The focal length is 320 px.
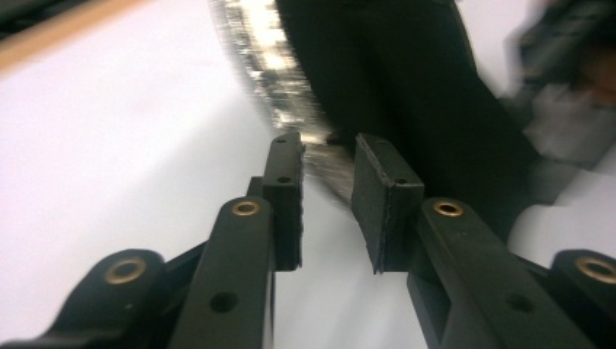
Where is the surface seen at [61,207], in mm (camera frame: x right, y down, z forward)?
(-143, 19, 181)

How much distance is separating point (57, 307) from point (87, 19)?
0.322 metres

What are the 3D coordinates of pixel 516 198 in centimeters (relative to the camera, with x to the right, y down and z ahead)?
(8.7, 1.0, 13.1)

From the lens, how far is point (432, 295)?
7.5cm

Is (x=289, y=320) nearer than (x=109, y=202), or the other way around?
(x=289, y=320)

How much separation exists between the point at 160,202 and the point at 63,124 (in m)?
0.113

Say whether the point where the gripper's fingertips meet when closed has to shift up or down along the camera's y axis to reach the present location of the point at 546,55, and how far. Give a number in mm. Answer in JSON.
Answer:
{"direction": "up", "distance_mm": 52}

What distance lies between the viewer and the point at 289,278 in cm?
15.4

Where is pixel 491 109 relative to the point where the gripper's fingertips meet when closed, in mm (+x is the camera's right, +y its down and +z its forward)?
(69, -21, 18)

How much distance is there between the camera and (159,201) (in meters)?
0.183

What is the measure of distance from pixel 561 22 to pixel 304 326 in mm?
195

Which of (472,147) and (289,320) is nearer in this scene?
(472,147)

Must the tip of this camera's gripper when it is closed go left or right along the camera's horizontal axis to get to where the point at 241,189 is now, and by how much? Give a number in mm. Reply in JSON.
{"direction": "left", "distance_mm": 44}

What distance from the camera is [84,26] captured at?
1.049ft

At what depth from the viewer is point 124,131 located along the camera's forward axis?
0.719ft

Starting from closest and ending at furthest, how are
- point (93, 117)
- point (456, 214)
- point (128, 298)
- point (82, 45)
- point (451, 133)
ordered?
point (128, 298)
point (456, 214)
point (451, 133)
point (93, 117)
point (82, 45)

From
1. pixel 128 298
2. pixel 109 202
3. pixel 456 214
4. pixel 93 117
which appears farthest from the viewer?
pixel 93 117

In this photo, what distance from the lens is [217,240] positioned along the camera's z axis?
6.5 cm

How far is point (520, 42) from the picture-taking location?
16.4 centimetres

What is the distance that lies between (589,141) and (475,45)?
190 mm

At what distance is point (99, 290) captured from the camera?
55 millimetres

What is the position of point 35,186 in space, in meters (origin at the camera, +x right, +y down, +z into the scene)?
(-0.166, 0.007, 0.190)

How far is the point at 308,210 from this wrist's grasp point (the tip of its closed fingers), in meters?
0.075

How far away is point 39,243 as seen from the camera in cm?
16.7

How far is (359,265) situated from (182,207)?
10.4 centimetres

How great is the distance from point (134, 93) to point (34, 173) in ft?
0.286

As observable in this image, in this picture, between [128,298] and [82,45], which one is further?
[82,45]
